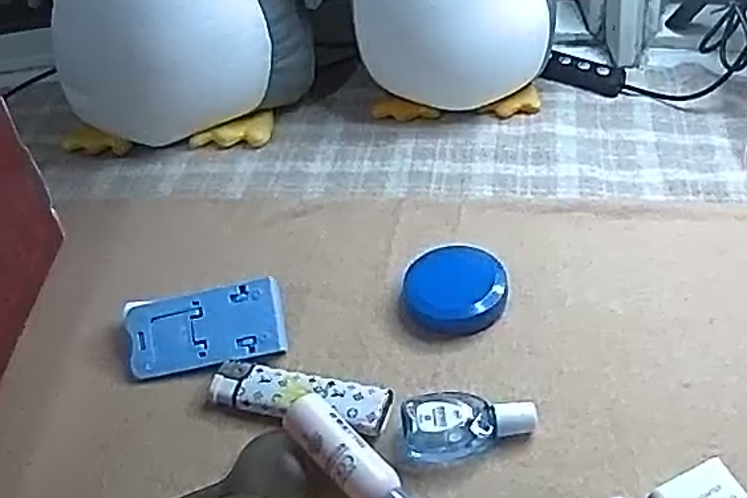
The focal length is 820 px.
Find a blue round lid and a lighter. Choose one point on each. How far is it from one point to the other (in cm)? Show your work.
Blue round lid: at (457, 290), depth ≈ 38.5 cm
Lighter: at (301, 392), depth ≈ 35.4 cm
Difference in the image plane ≈ 8.2 cm
Depth difference = 38.5 − 35.4 = 3.1 cm
Total distance = √(difference in the image plane² + depth difference²) = √(8.2² + 3.1²) = 8.8 cm
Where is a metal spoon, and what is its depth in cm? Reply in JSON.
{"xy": [267, 473], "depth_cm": 33.2}
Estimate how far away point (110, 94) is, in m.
0.477
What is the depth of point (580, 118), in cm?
50.0
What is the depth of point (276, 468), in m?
0.333
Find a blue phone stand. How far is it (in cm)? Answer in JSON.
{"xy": [204, 330], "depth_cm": 38.0}
